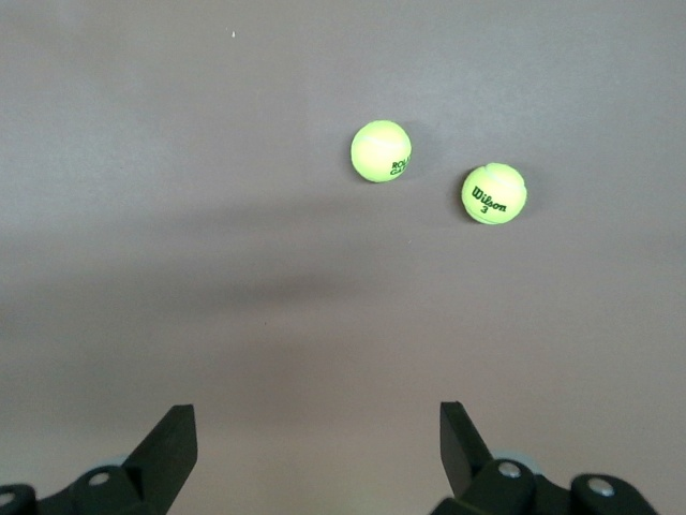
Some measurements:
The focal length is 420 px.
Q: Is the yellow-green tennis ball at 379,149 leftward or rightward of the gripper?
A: Right.
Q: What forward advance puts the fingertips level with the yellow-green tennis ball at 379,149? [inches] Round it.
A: 12 inches.
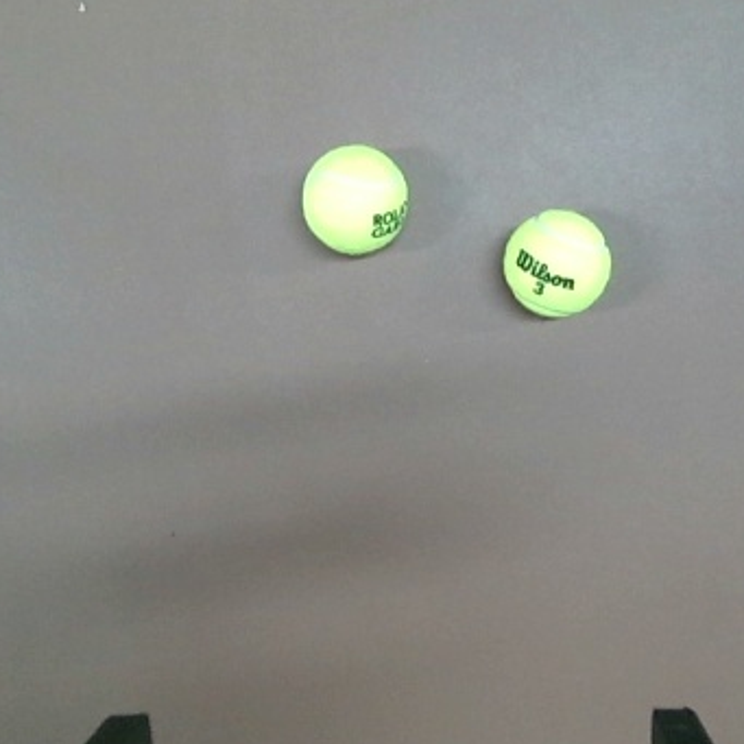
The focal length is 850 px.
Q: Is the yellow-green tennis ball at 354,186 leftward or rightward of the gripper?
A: Left.
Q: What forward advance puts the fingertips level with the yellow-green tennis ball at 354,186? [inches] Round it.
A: 15 inches.
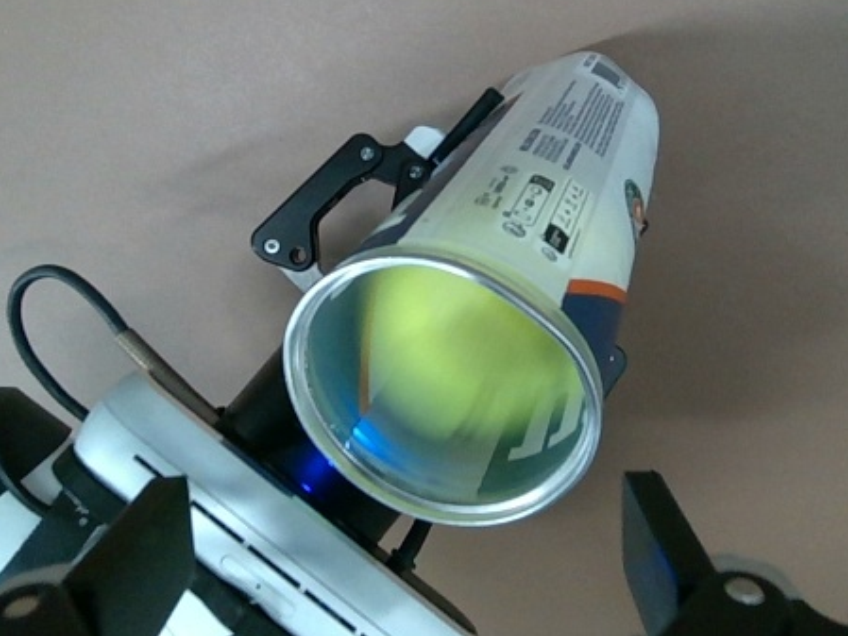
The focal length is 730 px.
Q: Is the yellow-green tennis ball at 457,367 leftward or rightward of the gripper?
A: Right.
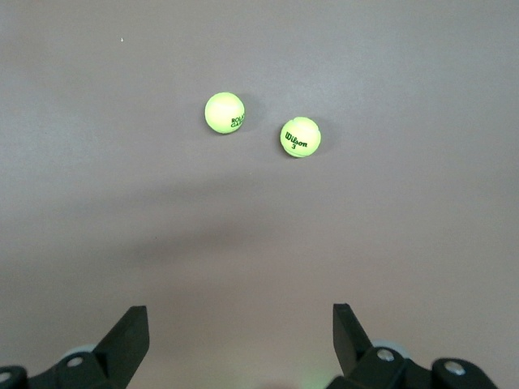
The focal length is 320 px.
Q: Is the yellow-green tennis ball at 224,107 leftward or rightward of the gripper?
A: Left.
